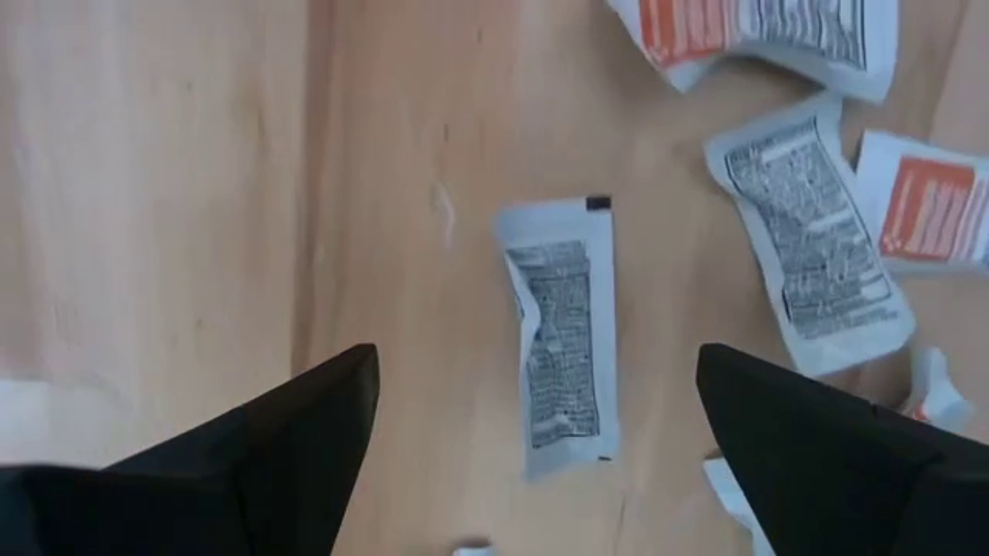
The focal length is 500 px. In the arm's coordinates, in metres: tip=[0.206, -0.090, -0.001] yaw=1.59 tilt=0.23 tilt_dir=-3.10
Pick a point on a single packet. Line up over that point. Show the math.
Single packet: pixel (560, 337)
Spot straight below the gripper: (541, 356)
Offset right in the picture: about 0.005 m
Offset up in the picture: about 0.005 m
Picture right, in the arm's axes = (cos(yaw), sin(yaw)) = (cos(1.59), sin(1.59)) = (-0.019, 1.000)
Picture up, in the arm's axes = (-sin(yaw), cos(yaw)) = (-1.000, -0.019)
Move = offset right * picture right + offset up * picture up = 0.005 * (-0.019, 1.000) + 0.005 * (-1.000, -0.019) = (-0.005, 0.005) m
New position = tip + move = (0.206, -0.090) + (-0.005, 0.005) = (0.201, -0.085) m
Distance to move = sqrt((-0.005)^2 + 0.005^2) = 0.007 m
Already lined up (within 0.02 m)? 0.007 < 0.02, so yes
